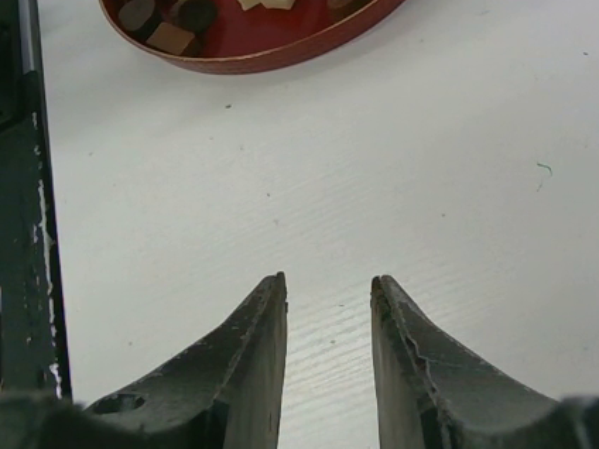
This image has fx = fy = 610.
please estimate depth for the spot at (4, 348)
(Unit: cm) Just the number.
40.3

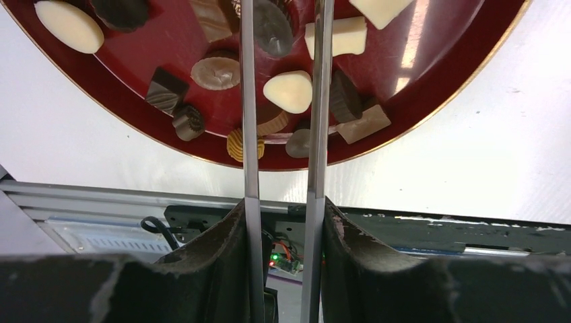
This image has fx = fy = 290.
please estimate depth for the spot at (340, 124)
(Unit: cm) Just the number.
21.7

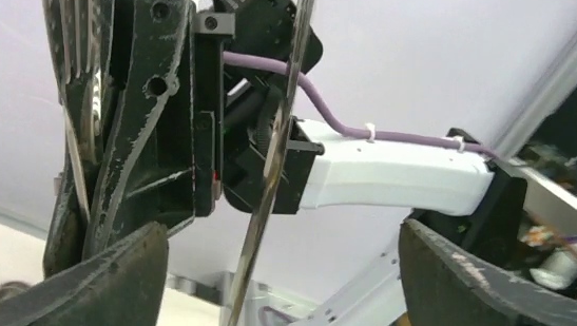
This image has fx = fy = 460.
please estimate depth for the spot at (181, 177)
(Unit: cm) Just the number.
21.4

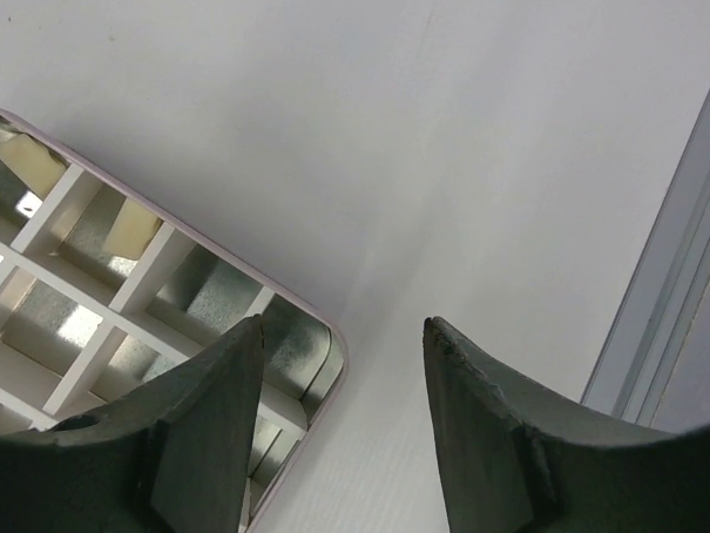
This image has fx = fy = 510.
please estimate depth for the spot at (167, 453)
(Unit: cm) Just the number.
7.0

